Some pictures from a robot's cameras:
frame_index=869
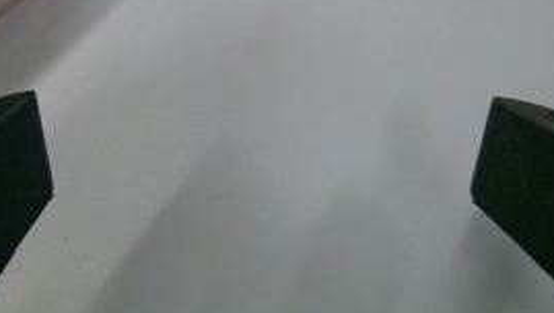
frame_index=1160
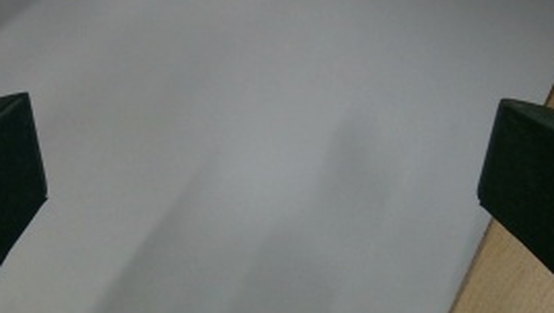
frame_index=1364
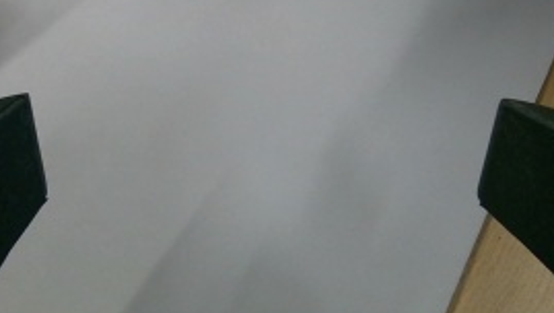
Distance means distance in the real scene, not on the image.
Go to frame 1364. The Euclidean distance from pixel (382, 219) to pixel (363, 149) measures 3 centimetres.
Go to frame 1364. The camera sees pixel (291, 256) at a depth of 14 centimetres.
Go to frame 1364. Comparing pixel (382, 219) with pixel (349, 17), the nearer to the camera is pixel (382, 219).
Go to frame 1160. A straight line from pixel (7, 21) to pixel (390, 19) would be 16 centimetres long.
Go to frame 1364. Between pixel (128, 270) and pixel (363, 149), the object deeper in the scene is pixel (363, 149).
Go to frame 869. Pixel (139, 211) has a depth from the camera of 13 centimetres.
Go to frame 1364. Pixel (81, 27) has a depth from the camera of 19 centimetres.
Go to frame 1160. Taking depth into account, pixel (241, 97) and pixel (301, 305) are 7 centimetres apart.
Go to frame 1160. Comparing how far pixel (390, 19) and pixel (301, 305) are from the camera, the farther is pixel (390, 19).
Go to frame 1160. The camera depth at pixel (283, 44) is 17 centimetres.
